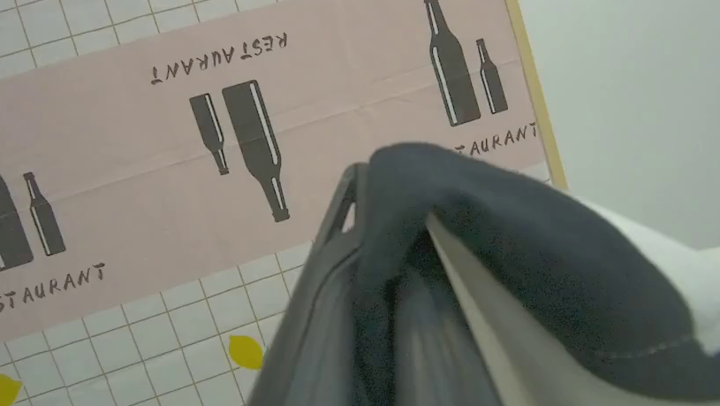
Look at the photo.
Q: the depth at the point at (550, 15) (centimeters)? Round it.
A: Roughly 55 cm.
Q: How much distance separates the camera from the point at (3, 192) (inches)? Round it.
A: Roughly 17 in from the viewpoint.
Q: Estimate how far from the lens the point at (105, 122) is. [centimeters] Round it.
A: I'd say 44 cm.
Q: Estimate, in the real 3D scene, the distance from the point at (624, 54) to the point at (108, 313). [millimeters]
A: The distance is about 747 mm.
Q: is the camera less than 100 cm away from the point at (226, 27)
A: yes
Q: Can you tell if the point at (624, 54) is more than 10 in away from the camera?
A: yes
